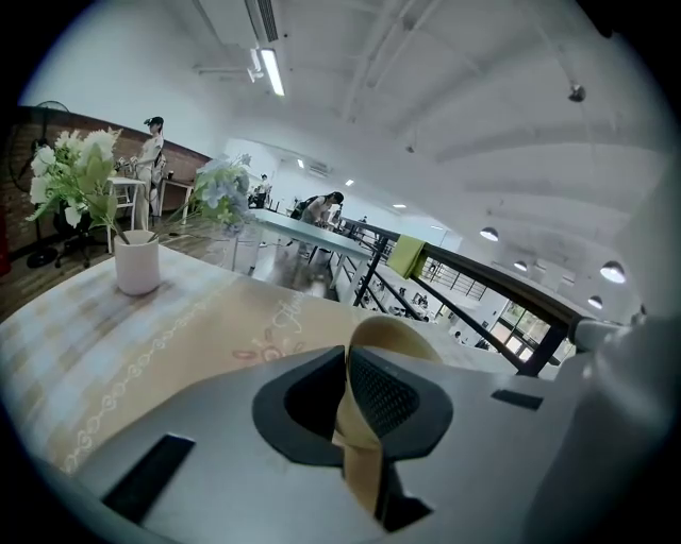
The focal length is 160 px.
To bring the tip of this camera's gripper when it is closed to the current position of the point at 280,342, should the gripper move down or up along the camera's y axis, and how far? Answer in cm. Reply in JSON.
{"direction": "down", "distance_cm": 6.3}

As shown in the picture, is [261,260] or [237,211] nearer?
[237,211]

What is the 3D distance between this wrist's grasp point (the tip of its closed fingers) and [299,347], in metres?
0.173

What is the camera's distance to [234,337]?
0.206m

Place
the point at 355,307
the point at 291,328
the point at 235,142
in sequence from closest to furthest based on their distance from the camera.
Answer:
1. the point at 291,328
2. the point at 355,307
3. the point at 235,142

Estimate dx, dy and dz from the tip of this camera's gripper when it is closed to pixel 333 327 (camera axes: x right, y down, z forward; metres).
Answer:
(-0.030, 0.067, 0.219)

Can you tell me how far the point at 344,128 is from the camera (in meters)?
3.045

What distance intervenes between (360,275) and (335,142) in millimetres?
3564

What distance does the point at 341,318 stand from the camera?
14.65 inches

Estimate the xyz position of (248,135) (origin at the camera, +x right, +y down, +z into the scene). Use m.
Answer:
(-2.257, -3.220, 2.772)

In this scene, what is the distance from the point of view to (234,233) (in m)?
0.234

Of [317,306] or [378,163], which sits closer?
[317,306]

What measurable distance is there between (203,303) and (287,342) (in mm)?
169

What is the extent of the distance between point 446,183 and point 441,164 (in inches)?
23.51

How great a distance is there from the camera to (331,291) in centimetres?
213.7

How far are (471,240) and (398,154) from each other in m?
3.738

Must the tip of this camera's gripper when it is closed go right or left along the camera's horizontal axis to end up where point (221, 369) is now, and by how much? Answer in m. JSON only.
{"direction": "left", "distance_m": 0.161}

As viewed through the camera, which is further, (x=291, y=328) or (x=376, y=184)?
(x=376, y=184)

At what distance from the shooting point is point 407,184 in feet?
12.527

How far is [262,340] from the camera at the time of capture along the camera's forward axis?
226 mm

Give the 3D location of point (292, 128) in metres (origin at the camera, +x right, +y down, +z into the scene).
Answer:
(-1.206, -3.334, 2.887)

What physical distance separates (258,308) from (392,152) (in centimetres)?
460.1

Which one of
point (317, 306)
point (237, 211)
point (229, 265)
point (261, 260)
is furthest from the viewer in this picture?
point (261, 260)

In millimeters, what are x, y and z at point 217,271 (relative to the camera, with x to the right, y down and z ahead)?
(-305, 0, 328)

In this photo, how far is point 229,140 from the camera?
2.776 meters

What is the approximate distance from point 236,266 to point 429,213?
4.795 meters

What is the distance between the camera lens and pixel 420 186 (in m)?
3.845
